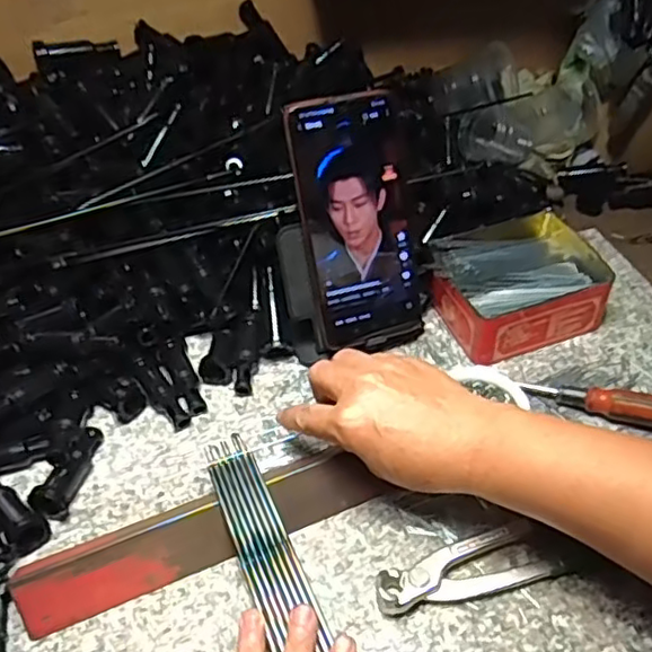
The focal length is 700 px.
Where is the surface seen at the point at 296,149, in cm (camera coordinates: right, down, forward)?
(-1.7, -11.2, 47.8)

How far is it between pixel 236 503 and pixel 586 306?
302 mm

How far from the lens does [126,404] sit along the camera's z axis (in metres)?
0.506

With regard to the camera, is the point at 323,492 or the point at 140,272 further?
the point at 140,272

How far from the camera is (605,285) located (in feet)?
1.737

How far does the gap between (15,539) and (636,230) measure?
24.25 inches

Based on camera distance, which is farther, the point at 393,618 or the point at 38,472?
the point at 38,472

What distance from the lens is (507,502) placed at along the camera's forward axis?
36.2 centimetres

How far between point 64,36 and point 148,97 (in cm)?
8.3

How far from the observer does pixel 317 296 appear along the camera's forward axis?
20.17 inches

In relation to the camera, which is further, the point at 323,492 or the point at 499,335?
the point at 499,335

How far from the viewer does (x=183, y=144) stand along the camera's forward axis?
588 mm

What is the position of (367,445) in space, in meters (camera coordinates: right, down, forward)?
(0.024, 0.068, 0.385)

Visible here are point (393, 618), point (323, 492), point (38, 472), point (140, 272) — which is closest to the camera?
point (393, 618)

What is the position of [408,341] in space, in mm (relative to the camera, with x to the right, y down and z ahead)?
(68, 15, 555)

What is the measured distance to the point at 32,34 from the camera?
633mm

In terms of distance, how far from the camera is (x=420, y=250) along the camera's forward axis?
0.535 m

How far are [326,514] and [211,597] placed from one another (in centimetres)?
8.5

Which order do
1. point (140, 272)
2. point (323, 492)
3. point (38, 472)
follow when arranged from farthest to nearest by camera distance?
point (140, 272), point (38, 472), point (323, 492)

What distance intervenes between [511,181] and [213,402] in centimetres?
37.6

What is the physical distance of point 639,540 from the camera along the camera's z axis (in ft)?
1.047

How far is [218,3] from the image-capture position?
2.208 ft

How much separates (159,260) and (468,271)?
0.234 m
